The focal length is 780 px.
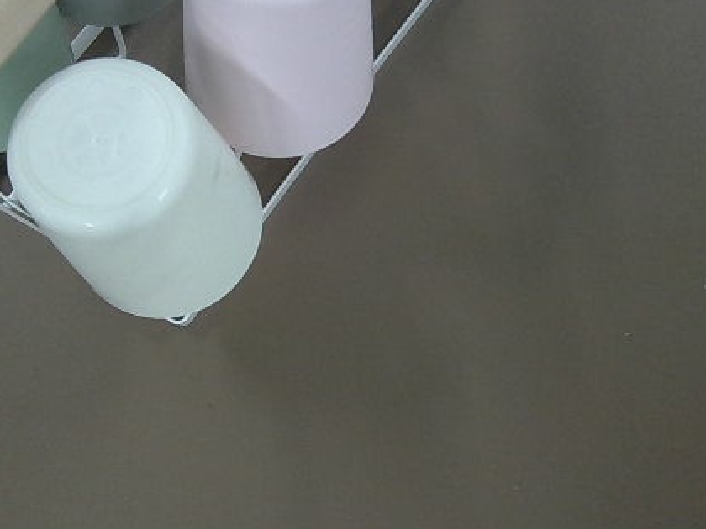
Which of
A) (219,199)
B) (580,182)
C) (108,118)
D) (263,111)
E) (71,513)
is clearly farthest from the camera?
(580,182)

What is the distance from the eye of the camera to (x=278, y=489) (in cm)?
36.1

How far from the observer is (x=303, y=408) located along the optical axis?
14.47 inches

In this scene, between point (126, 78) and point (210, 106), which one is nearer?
point (126, 78)

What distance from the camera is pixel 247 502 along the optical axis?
0.360 meters

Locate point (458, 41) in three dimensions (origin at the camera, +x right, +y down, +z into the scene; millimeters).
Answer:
(54, -115, 400)

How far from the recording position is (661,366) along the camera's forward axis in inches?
15.05

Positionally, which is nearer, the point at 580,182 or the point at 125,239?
the point at 125,239

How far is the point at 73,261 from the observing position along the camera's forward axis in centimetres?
24.3

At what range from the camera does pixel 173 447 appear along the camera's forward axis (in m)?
0.361

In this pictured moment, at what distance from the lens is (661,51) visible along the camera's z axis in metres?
0.407

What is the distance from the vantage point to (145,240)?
0.225 metres

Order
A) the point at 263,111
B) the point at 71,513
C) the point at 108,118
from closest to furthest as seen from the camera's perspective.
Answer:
1. the point at 108,118
2. the point at 263,111
3. the point at 71,513

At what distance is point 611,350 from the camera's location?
15.03 inches

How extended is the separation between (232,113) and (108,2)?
0.070 metres

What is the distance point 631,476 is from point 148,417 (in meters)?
0.226

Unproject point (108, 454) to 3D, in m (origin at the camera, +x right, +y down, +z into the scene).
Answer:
(-0.113, 0.088, 0.358)

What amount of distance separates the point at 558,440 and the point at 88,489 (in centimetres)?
21.9

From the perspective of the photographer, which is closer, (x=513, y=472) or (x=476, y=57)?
(x=513, y=472)

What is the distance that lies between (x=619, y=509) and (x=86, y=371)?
0.256 metres

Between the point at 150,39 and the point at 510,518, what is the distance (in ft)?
0.952

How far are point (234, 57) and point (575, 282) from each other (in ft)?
0.701

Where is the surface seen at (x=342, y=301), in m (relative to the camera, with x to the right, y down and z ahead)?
(-0.005, 0.018, 0.376)
